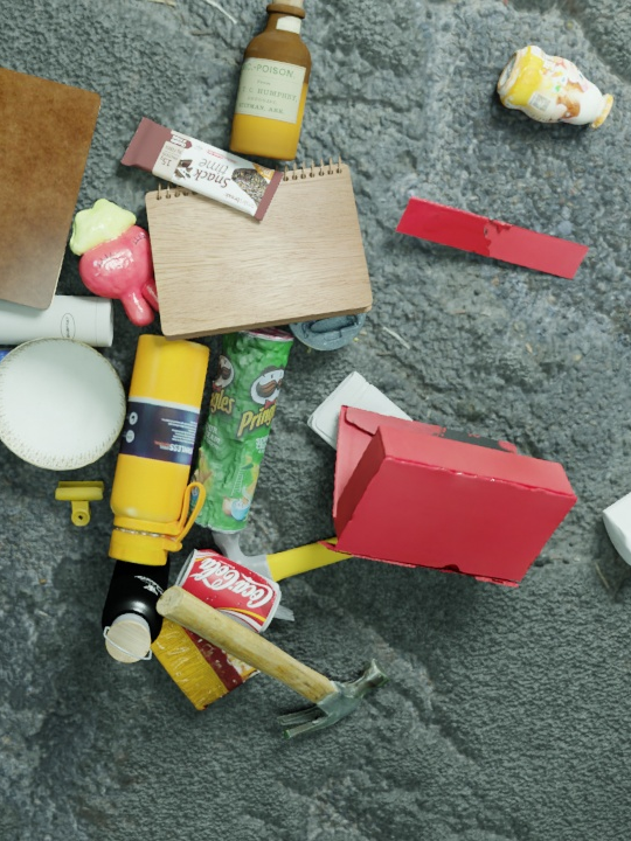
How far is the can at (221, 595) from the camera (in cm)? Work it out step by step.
Opposite edges: (184, 562), (276, 613)
Physical size across the view ≈ 11.4 cm
Size in pixels = √((276 − 184)² + (613 − 562)²) = 105 px
Focal length ≈ 1070 px
Distance = focal length × physical size / size in pixels = 1070 × 11.4 / 105 = 116.2 cm
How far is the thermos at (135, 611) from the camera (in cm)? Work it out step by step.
Opposite edges: (140, 564), (125, 662)
Physical size across the view ≈ 10.2 cm
Size in pixels = √((140 − 125)² + (662 − 564)²) = 99 px
Distance = focal length × physical size / size in pixels = 1070 × 10.2 / 99 = 110.2 cm
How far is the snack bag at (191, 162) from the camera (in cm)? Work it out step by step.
Opposite edges: (132, 139), (273, 197)
Physical size across the view ≈ 15.5 cm
Size in pixels = √((273 − 132)² + (197 − 139)²) = 152 px
Distance = focal length × physical size / size in pixels = 1070 × 15.5 / 152 = 109.1 cm
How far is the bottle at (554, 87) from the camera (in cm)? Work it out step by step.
Opposite edges: (503, 68), (607, 115)
Physical size across the view ≈ 11.4 cm
Size in pixels = √((607 − 503)² + (115 − 68)²) = 114 px
Distance = focal length × physical size / size in pixels = 1070 × 11.4 / 114 = 107.0 cm
